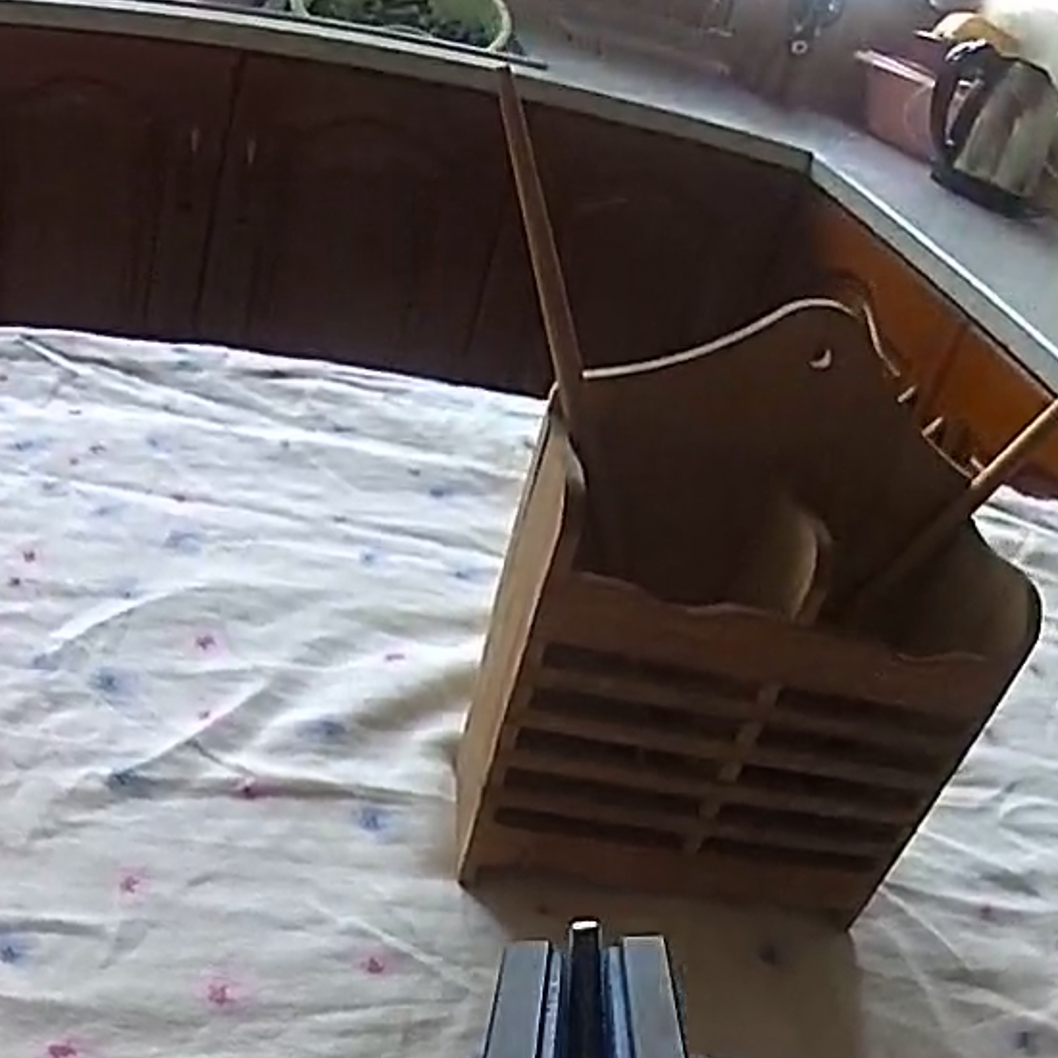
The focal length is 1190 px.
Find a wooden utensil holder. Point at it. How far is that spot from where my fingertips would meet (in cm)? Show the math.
Where the fingertips would meet: at (567, 980), depth ~ 13.1 cm
Wooden utensil holder: at (664, 731), depth ~ 34.2 cm
Forward = object depth - fingertip depth = 34.2 - 13.1 = 21.1 cm
Right of the fingertips ~ 2.8 cm
Down from the fingertips ~ -1.7 cm
Total distance = sqrt(forward**2 + right**2 + down**2) = sqrt(21.1**2 + 2.8**2 + (-1.7)**2) = 21.4 cm
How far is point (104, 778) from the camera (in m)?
0.358
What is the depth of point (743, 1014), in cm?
35.9
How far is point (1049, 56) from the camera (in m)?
1.750
